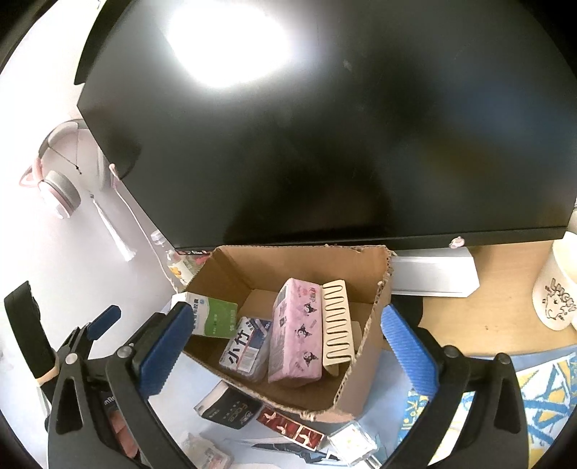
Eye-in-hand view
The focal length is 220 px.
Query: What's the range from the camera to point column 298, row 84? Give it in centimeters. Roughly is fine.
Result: Approximately 13 cm
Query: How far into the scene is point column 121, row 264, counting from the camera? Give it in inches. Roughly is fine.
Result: Approximately 15 in
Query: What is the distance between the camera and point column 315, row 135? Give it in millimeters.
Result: Approximately 159 mm
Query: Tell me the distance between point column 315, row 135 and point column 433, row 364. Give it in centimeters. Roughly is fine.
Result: Approximately 16 cm
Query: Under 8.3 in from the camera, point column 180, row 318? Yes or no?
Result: Yes
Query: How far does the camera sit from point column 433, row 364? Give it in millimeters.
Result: Approximately 55 mm
